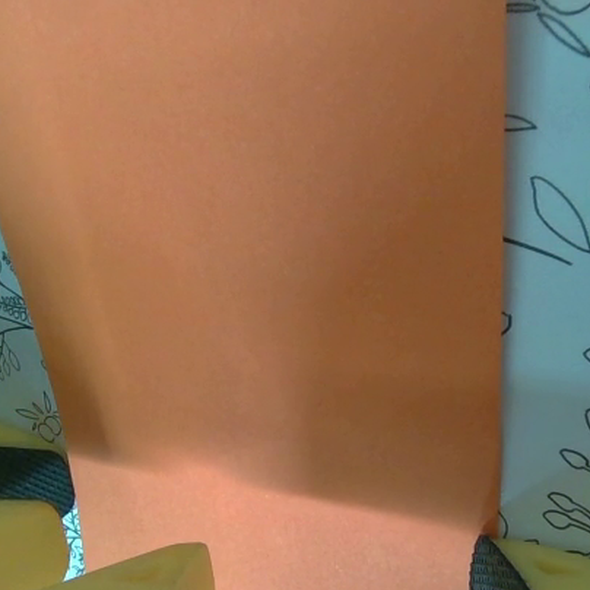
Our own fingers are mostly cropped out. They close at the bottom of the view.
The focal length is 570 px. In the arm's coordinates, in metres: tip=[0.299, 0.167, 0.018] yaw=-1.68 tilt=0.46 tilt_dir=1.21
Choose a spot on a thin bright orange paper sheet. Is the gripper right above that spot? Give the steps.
Thin bright orange paper sheet: at (244, 192)
Spot straight below the gripper: (368, 536)
Offset right in the image: about -0.020 m
Offset up in the image: about 0.059 m
Image right, in the arm's axes = (cos(yaw), sin(yaw)) = (cos(-1.68), sin(-1.68)) = (-0.109, -0.994)
Image up, in the arm's axes = (-sin(yaw), cos(yaw)) = (0.994, -0.109)
Move = offset right * image right + offset up * image up = -0.020 * (-0.109, -0.994) + 0.059 * (0.994, -0.109) = (0.061, 0.013) m
Target = tip + move = (0.299, 0.167) + (0.061, 0.013) = (0.360, 0.180) m
Length of the move = sqrt(0.061^2 + 0.013^2) = 0.062 m
Lined up (within 0.02 m)? 0.062 >= 0.02, so no
